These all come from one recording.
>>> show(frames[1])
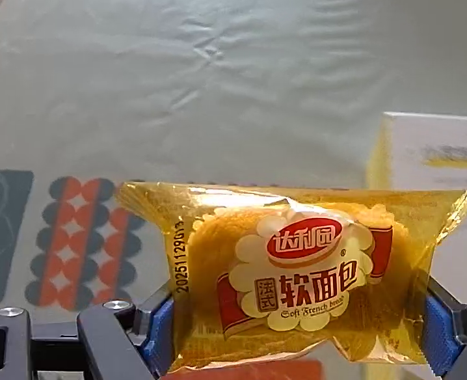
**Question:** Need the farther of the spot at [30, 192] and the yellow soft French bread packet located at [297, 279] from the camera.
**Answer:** the spot at [30, 192]

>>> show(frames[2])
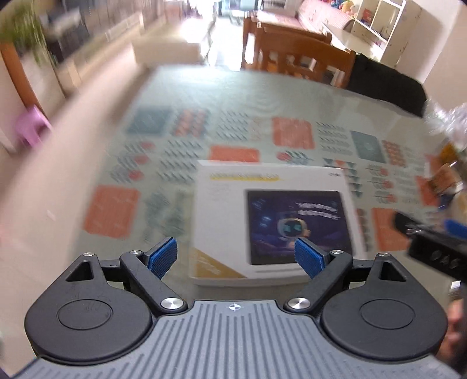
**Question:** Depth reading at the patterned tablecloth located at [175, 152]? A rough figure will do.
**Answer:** ~0.44 m

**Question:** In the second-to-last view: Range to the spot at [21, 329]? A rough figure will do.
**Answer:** ~0.08 m

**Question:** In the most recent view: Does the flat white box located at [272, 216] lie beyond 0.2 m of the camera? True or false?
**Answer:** true

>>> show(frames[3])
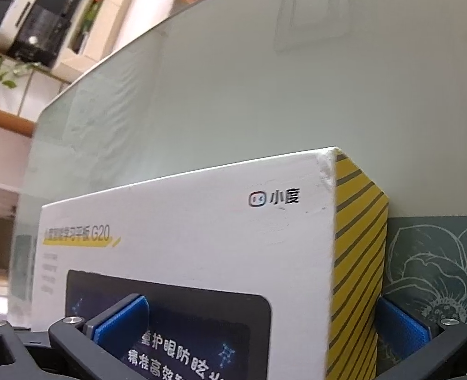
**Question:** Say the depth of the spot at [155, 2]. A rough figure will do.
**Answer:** ~2.12 m

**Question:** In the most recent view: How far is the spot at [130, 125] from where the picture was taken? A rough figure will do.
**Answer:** ~0.35 m

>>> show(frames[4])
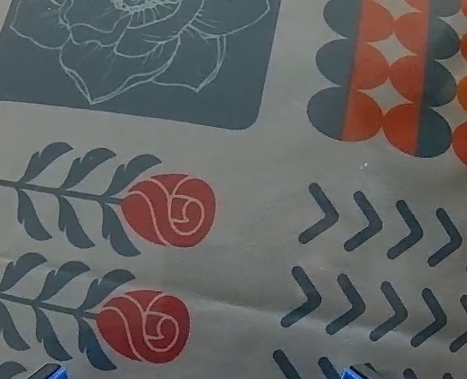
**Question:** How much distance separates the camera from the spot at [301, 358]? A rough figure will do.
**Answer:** ~0.16 m

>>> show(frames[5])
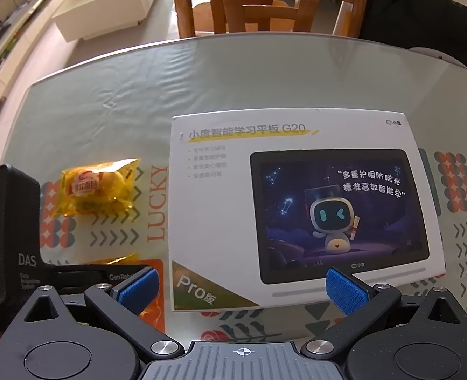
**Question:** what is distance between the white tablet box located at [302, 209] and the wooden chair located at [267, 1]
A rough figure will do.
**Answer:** ~0.70 m

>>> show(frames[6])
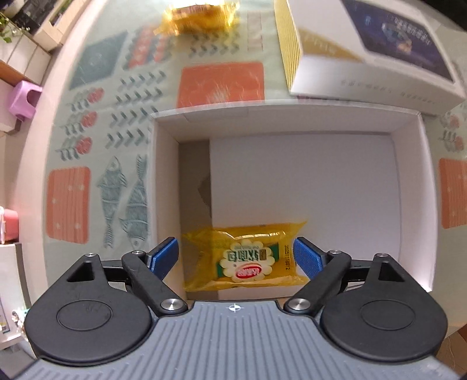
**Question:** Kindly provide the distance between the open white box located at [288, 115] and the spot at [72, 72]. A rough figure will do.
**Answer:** ~0.37 m

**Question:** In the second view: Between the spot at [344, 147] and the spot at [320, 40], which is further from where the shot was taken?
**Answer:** the spot at [320, 40]

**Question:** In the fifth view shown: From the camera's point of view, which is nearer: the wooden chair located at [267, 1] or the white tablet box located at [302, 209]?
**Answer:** the white tablet box

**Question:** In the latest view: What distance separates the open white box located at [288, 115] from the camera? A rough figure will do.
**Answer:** ~0.17 m

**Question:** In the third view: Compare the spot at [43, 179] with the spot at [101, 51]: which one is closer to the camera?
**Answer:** the spot at [43, 179]

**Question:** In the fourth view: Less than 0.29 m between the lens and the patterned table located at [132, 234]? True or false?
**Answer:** true

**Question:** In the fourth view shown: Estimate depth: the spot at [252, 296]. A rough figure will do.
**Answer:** ~0.16 m

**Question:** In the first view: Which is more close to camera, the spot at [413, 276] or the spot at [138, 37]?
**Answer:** the spot at [413, 276]

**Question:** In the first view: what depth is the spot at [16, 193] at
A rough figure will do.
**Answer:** ~0.34 m

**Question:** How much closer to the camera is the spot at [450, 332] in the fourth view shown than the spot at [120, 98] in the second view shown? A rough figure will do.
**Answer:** 1.50 m

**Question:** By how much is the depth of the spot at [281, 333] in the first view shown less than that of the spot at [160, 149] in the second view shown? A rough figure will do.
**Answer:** 0.33 m

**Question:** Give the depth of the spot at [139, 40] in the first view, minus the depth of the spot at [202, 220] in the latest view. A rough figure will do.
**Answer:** 0.18 m

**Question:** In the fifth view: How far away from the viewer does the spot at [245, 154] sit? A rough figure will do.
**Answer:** ~0.22 m

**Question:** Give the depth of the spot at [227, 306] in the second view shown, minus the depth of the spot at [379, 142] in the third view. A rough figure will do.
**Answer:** -0.12 m

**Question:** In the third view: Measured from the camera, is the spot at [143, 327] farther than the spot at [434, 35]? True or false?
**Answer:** false

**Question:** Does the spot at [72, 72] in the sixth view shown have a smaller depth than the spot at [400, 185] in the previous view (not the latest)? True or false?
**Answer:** false

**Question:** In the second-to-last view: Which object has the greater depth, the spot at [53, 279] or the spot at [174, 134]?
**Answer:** the spot at [174, 134]

